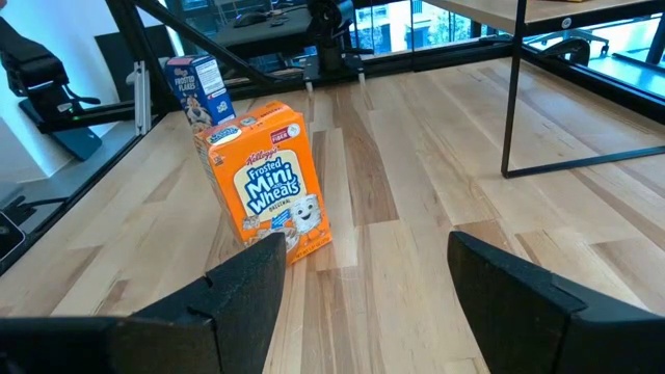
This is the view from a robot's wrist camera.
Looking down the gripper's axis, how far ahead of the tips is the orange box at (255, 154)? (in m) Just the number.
0.133
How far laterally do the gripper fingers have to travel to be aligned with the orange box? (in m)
left 0.070
